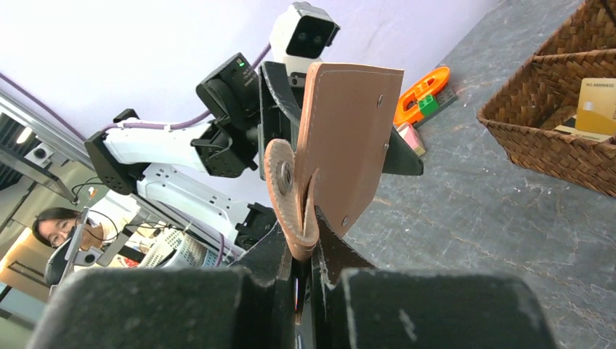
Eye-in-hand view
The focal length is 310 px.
the surface at [585, 134] camera distance = 32 centimetres
distance between the surface at [585, 134] and the surface at [22, 22] = 102 centimetres
the surface at [609, 254] distance from viewpoint = 25 centimetres
nearer item, the surface at [22, 22] vs the surface at [574, 156] = the surface at [574, 156]
the surface at [562, 228] distance from lens = 29 centimetres
the surface at [176, 15] vs the surface at [214, 214] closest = the surface at [214, 214]
